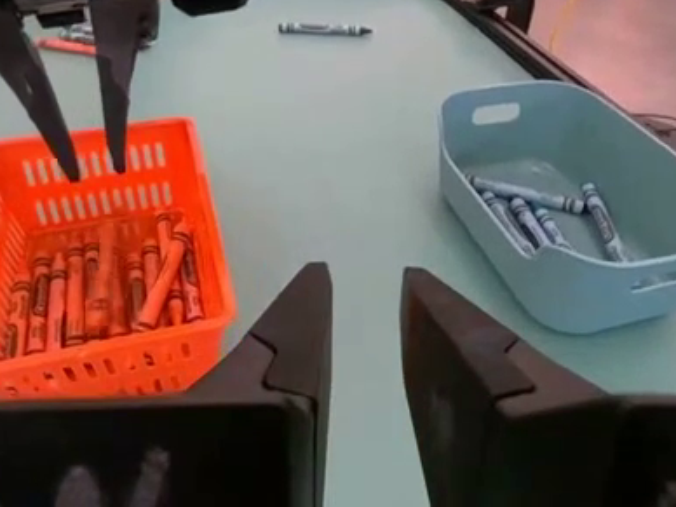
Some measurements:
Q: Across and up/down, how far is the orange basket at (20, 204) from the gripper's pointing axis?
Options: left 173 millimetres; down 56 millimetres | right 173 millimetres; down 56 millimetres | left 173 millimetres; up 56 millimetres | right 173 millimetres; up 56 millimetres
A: left 173 millimetres; down 56 millimetres
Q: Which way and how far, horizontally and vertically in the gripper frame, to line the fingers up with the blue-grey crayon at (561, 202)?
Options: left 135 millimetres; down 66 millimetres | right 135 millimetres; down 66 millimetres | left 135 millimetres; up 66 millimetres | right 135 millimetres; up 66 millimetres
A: right 135 millimetres; down 66 millimetres
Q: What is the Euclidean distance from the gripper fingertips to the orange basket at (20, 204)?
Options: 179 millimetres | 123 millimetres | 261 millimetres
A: 261 millimetres
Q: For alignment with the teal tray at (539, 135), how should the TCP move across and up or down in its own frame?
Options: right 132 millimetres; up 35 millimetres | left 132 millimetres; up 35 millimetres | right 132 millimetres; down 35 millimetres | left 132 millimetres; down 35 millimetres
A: right 132 millimetres; down 35 millimetres
